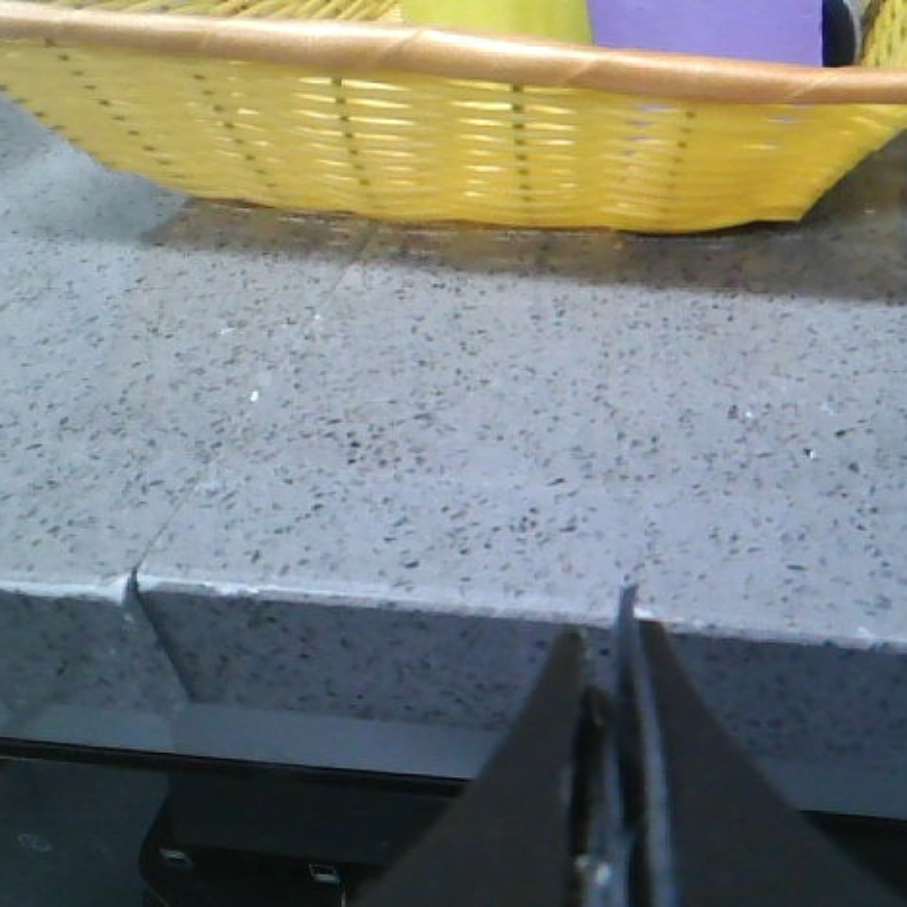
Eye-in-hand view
In the left-right direction, the yellow basket at (292,105) is displaced from the claw by 8.1 centimetres left.
For the fingertips to be even with the yellow basket at (292,105), the arm must advance 16.0 centimetres.
